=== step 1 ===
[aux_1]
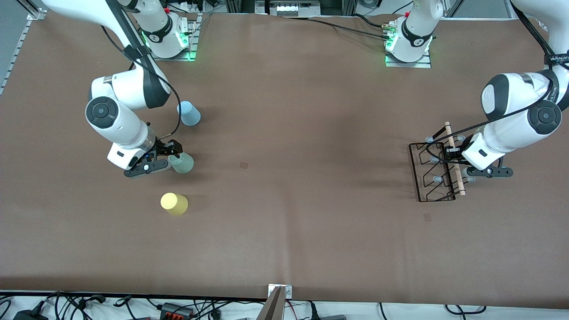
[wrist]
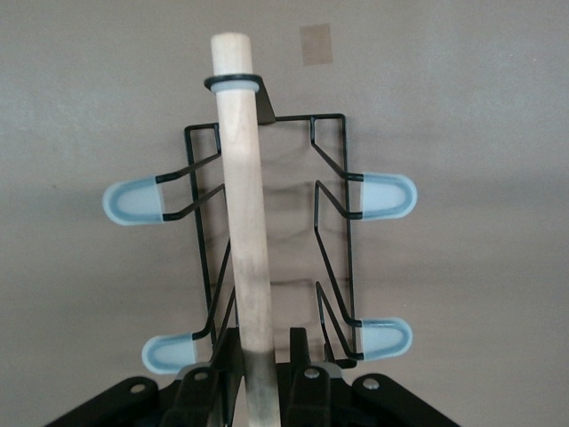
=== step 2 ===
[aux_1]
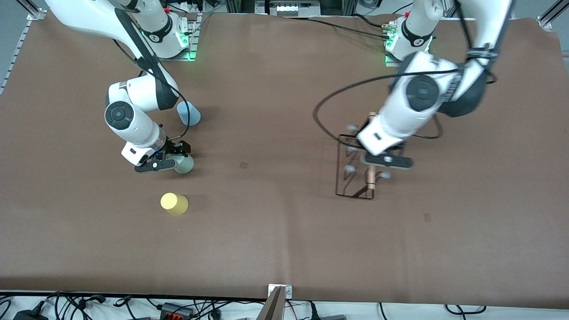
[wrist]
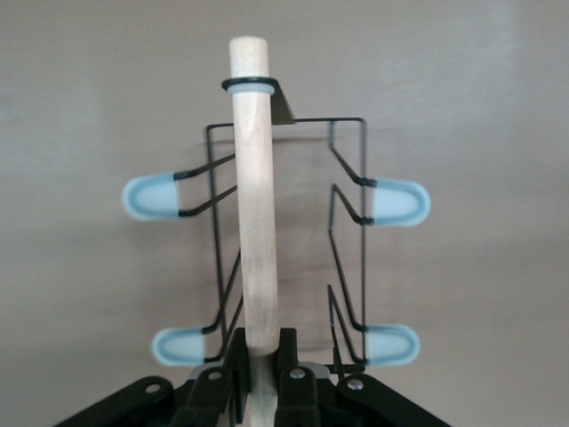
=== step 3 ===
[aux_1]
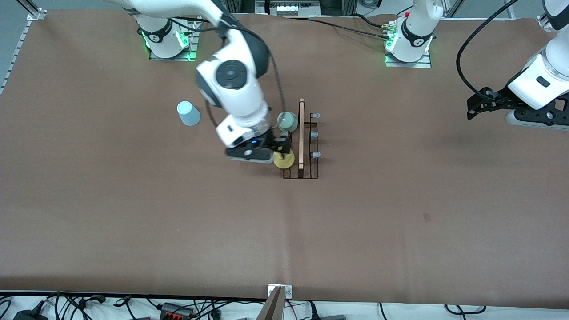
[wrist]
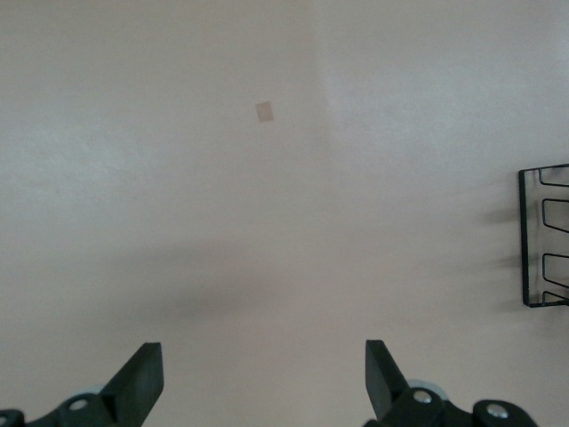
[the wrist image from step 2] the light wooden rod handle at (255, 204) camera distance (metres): 0.12
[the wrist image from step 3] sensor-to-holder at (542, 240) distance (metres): 0.56
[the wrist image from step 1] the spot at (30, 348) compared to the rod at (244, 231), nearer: rod at (244, 231)
